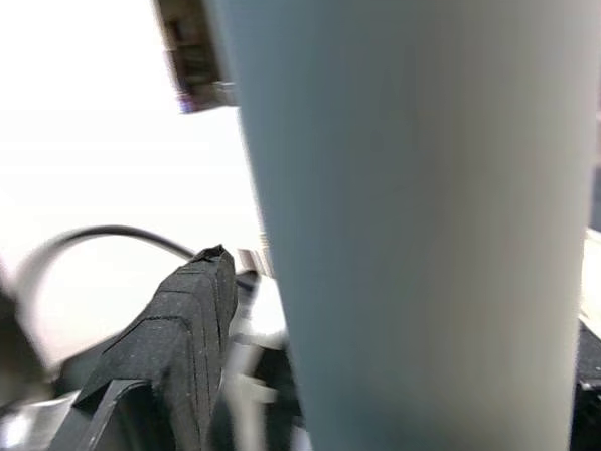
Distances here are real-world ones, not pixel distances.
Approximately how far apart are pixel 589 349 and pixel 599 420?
1.1cm

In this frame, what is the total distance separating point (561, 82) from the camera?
4.2 centimetres

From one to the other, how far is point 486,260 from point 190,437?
57 millimetres

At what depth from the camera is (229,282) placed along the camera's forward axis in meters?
0.101

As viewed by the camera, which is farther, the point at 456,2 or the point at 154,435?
the point at 154,435

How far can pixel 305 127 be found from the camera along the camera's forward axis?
45 mm

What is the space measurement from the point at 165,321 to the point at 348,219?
4.2 centimetres

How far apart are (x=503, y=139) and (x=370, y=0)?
20mm

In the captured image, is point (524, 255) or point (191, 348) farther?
point (191, 348)

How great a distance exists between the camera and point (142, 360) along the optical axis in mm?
64

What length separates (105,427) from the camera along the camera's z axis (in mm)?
57

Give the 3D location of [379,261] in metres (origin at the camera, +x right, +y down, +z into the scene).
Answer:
(0.009, 0.004, 0.048)

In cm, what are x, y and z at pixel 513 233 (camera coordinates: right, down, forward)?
(2.5, 0.1, 4.6)

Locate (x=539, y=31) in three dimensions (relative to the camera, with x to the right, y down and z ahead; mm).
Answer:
(24, -20, 41)

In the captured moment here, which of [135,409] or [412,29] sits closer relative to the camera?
[412,29]

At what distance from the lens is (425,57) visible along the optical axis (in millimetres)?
40

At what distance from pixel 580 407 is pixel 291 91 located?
2.51 inches

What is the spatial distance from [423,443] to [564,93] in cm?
5.0

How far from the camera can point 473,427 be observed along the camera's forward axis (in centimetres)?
5.8

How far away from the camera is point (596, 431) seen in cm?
6.1

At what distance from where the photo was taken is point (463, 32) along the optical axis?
0.039m
